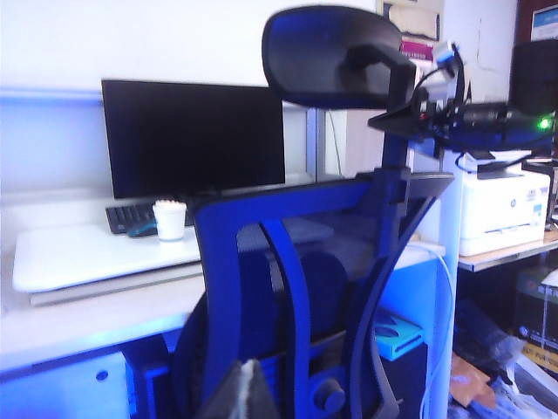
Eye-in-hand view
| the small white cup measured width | 6.8 centimeters |
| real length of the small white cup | 9.6 centimeters |
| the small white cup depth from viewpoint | 93.2 centimeters |
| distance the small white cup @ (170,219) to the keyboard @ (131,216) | 24.1 centimeters |
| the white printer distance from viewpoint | 127.2 centimeters |
